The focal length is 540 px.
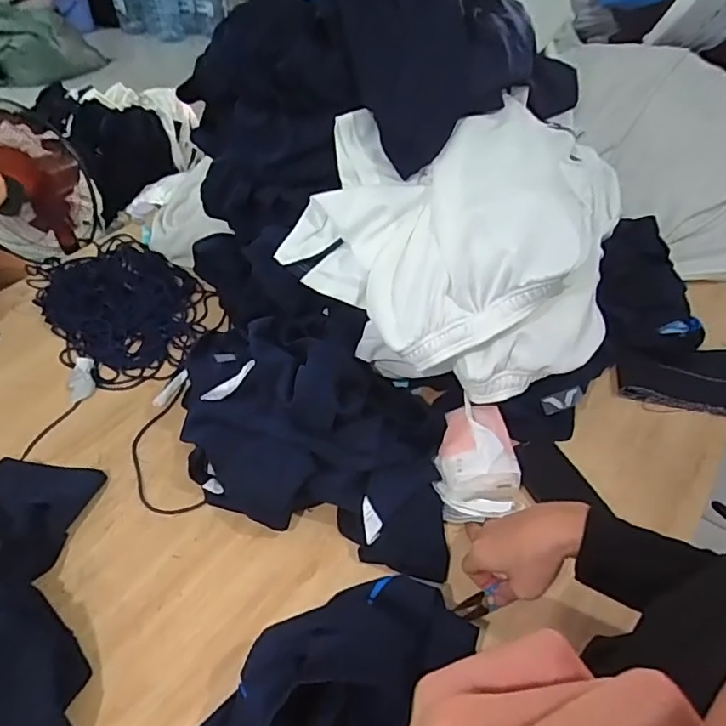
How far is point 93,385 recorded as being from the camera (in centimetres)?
88.0

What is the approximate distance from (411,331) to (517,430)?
0.225m

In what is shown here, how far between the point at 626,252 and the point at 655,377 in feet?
0.680

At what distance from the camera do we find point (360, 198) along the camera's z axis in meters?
0.794

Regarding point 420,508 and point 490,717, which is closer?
point 490,717

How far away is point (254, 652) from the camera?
0.544m

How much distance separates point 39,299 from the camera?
1.006m

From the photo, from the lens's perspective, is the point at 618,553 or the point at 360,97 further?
the point at 360,97

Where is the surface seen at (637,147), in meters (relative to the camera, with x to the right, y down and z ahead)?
(0.525, -0.413, 1.033)

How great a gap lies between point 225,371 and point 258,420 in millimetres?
92

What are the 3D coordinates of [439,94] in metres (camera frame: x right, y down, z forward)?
(0.141, -0.498, 1.002)

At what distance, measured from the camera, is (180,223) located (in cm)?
113.8

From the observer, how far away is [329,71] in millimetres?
876

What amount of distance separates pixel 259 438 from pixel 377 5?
69.7cm

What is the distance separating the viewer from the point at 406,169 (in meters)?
0.786

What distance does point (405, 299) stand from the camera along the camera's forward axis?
2.346 ft

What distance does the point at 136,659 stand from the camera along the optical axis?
1.947 ft

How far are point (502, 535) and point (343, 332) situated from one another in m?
0.363

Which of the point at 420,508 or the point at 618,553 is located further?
the point at 420,508

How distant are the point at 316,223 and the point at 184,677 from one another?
600 mm

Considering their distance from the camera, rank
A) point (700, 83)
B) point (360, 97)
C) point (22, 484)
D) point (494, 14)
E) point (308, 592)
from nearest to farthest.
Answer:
point (308, 592), point (22, 484), point (494, 14), point (360, 97), point (700, 83)

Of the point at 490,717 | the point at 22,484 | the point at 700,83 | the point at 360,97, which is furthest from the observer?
the point at 700,83

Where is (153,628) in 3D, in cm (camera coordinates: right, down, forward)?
(-23.7, 30.0, 61.0)
